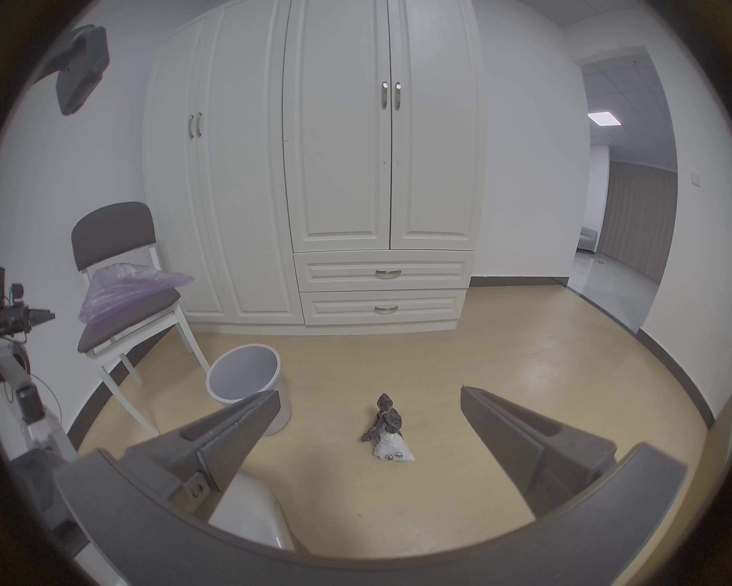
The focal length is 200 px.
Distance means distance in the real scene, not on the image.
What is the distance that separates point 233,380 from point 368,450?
1.605 feet

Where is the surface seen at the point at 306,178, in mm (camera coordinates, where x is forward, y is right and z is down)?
(656, -221, -428)

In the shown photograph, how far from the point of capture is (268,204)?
690mm

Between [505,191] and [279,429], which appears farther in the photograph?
[505,191]

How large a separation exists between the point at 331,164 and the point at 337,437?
0.933 m

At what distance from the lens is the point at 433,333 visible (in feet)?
3.315

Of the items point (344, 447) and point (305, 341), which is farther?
point (305, 341)

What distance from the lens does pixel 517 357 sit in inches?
31.71

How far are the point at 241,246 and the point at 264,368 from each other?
1.700 ft

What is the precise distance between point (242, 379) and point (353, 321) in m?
0.549

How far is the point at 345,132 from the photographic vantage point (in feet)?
1.928

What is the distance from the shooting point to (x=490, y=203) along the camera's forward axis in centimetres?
122.4

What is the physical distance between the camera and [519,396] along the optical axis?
0.610m

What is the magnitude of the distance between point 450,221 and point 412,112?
0.449 m

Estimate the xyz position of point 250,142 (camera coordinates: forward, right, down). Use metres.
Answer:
(0.571, -0.438, -0.571)

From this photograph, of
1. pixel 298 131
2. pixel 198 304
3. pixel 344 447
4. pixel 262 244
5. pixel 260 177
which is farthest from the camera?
pixel 198 304

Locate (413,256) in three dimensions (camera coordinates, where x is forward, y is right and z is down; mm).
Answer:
(813, 200, -157)

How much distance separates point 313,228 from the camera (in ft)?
2.453

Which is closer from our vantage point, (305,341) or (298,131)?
(298,131)

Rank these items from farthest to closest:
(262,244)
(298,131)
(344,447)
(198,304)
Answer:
1. (198,304)
2. (262,244)
3. (298,131)
4. (344,447)

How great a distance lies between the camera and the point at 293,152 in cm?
60.8

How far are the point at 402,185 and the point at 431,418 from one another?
0.845m

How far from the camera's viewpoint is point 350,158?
0.633m
